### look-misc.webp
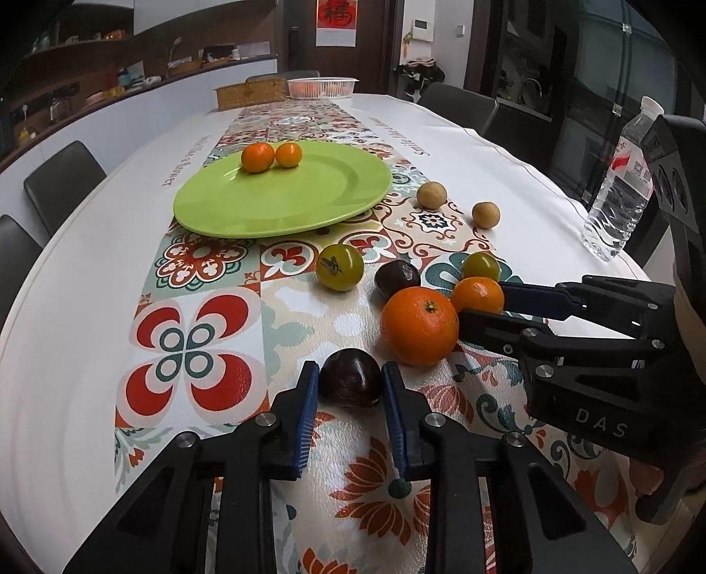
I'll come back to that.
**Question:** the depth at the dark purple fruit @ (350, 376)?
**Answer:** Roughly 10.6 cm.

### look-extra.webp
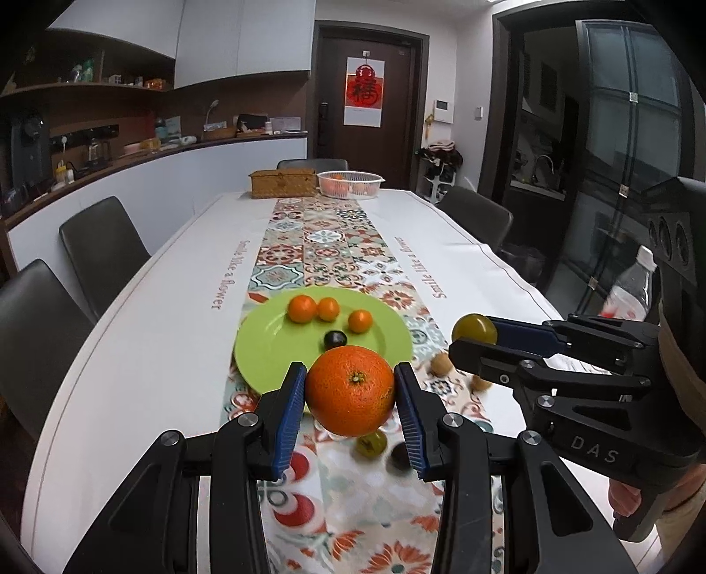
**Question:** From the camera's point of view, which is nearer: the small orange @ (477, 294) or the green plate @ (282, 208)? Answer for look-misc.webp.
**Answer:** The small orange.

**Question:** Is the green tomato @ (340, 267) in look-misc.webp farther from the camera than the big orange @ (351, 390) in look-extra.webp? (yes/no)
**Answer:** Yes.

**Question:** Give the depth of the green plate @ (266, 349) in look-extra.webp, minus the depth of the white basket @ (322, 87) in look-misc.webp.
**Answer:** -40.0 cm.

